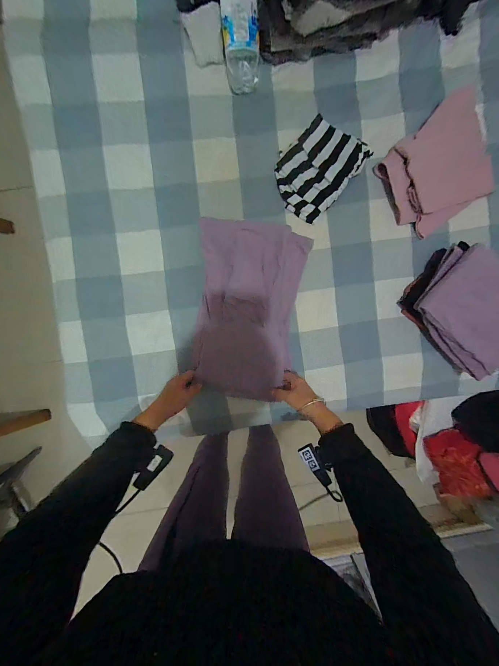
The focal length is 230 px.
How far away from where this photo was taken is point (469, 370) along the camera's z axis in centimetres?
52.7

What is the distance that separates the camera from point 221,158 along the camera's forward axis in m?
0.556

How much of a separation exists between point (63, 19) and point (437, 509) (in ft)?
6.759

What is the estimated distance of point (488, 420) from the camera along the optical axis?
67.9 cm

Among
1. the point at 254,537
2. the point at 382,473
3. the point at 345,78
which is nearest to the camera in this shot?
the point at 382,473

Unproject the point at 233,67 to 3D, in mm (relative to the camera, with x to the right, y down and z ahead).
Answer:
(-35, -596, 525)

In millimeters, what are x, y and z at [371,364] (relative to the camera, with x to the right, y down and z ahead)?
(317, 82, 596)

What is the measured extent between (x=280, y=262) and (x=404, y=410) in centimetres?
69.3

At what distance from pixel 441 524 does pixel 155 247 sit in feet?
5.300

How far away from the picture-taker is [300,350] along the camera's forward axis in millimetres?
578

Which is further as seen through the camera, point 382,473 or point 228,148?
point 228,148

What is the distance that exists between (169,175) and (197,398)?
1.715 ft

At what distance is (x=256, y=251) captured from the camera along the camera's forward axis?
1.719ft

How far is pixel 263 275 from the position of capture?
532 millimetres

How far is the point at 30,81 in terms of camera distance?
0.548 meters

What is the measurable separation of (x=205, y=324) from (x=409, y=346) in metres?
0.503

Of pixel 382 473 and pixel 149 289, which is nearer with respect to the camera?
pixel 382 473

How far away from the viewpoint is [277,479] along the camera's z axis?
1.873ft

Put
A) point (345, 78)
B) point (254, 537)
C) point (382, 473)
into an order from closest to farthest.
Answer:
point (382, 473) → point (254, 537) → point (345, 78)

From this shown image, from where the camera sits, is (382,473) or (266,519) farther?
(266,519)

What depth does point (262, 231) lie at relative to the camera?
0.519 meters

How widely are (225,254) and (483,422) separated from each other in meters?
0.898

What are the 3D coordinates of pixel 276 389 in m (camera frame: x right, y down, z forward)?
(0.059, 0.123, 0.500)
